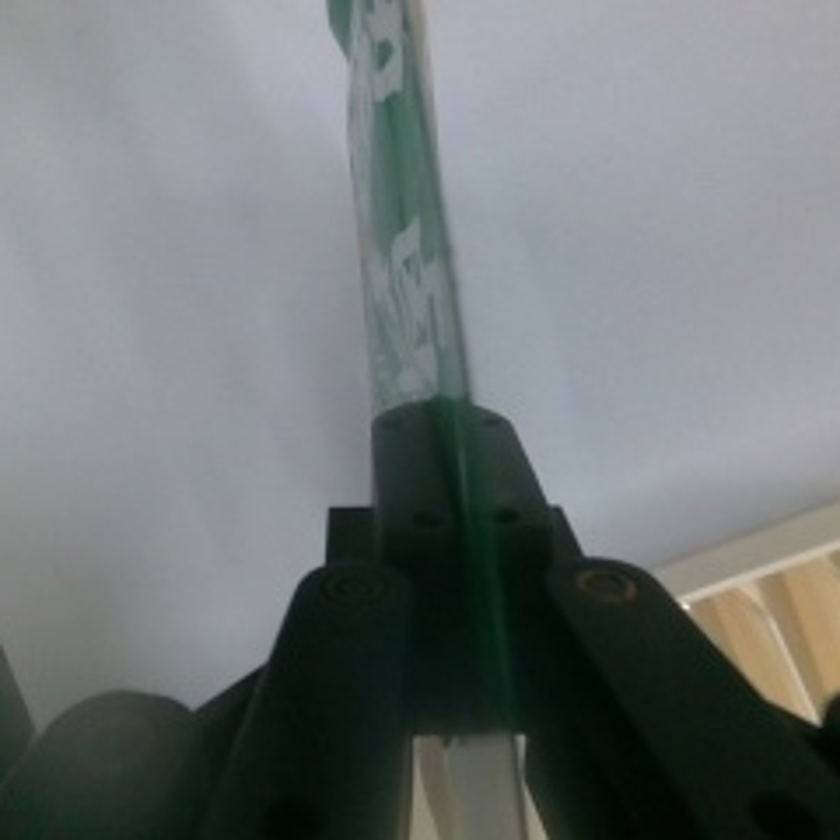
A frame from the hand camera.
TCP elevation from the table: 0.184 meters.
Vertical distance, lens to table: 0.295 meters.
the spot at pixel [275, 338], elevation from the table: 0.000 meters.
